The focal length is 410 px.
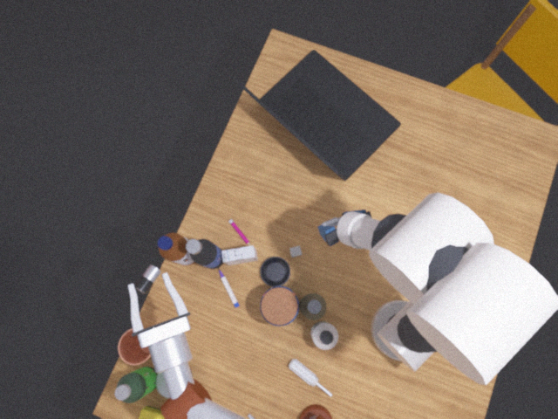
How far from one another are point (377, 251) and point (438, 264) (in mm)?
75

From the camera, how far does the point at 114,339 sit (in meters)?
1.966

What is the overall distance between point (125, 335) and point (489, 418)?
66.66 inches

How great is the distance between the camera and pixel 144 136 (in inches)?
86.22

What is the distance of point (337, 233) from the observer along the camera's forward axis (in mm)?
697

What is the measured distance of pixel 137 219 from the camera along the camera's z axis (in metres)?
2.092

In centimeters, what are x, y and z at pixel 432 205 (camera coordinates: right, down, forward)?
(20.0, -0.5, 53.8)

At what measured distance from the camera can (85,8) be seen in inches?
93.57

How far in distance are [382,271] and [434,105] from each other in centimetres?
75.0

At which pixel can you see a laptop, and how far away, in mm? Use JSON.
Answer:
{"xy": [328, 113], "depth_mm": 1153}

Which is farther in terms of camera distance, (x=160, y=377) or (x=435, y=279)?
(x=160, y=377)

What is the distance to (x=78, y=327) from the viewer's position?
6.507 ft

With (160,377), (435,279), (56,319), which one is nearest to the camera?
(435,279)

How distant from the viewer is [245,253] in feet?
3.261

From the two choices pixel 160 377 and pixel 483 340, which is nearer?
pixel 483 340

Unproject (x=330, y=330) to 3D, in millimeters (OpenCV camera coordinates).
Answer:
(118, 275, 935)

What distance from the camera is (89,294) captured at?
79.38 inches

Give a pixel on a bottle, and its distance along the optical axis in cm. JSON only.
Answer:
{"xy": [174, 249], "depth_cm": 92.4}

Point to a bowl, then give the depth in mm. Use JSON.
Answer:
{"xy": [275, 271], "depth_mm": 1070}

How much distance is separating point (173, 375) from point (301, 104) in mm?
775
